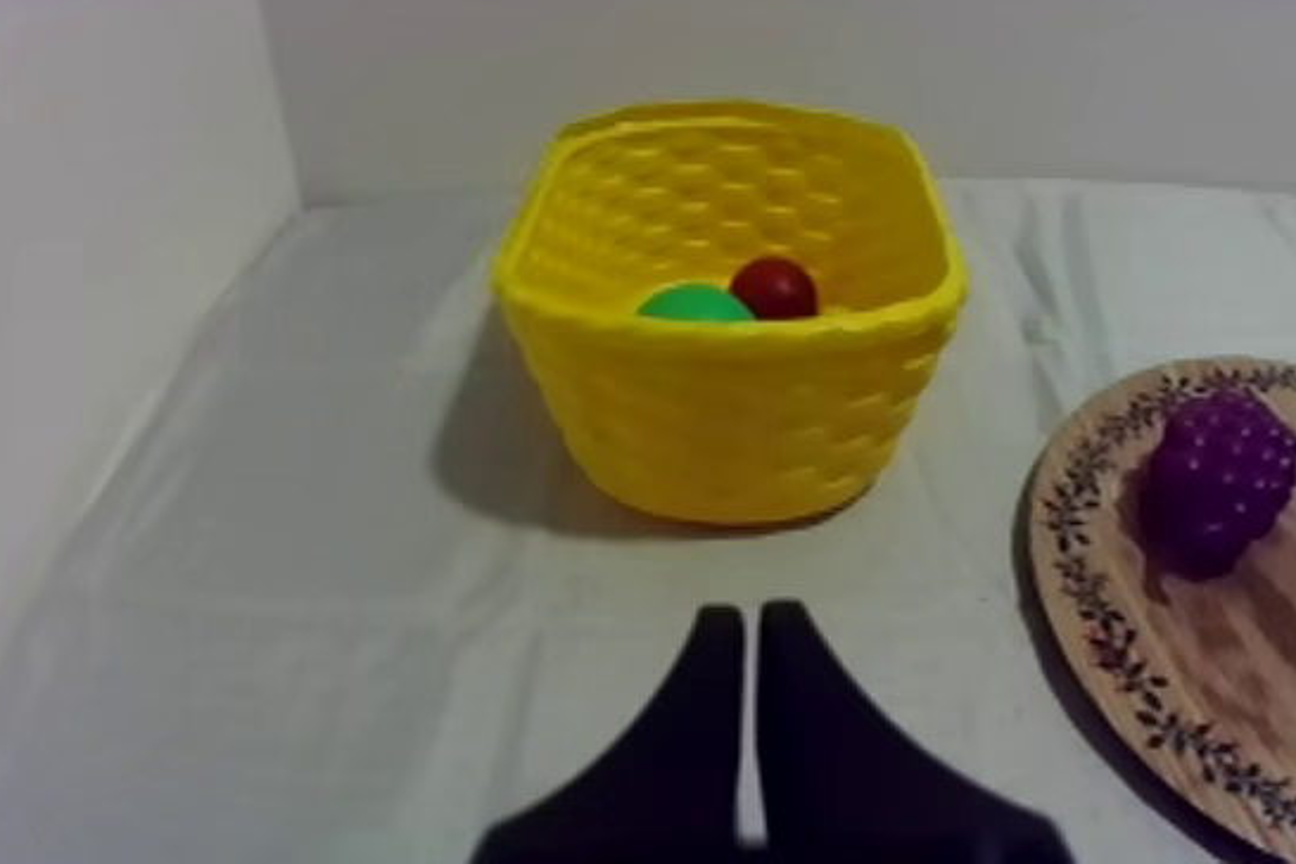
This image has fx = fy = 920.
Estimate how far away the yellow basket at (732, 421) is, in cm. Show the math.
True size ≈ 16.3 cm
Edges: (506, 313), (955, 313)
Size in the image = 955 − 506 = 449 px
Distance = focal length × true size / size in the image = 920 × 16.3 / 449 = 33.4 cm
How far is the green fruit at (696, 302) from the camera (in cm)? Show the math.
True size ≈ 4.6 cm
Edges: (644, 302), (741, 302)
Size in the image = 741 − 644 = 97 px
Distance = focal length × true size / size in the image = 920 × 4.6 / 97 = 43.6 cm
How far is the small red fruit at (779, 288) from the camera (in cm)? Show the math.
True size ≈ 4.2 cm
Edges: (732, 288), (815, 288)
Size in the image = 815 − 732 = 83 px
Distance = focal length × true size / size in the image = 920 × 4.2 / 83 = 46.6 cm
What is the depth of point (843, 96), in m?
0.631
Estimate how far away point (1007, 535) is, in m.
0.372
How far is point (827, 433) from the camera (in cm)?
34.2
